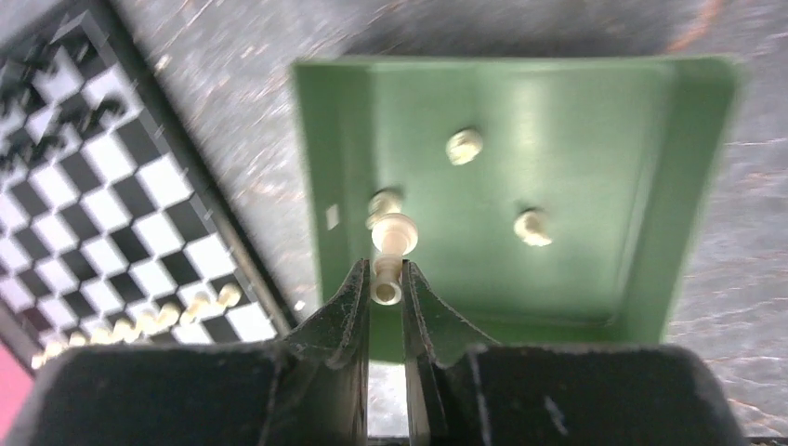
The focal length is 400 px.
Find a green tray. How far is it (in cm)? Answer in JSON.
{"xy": [600, 129], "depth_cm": 23.1}
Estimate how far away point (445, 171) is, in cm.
26.0
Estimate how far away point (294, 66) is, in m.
0.19
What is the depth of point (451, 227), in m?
0.27
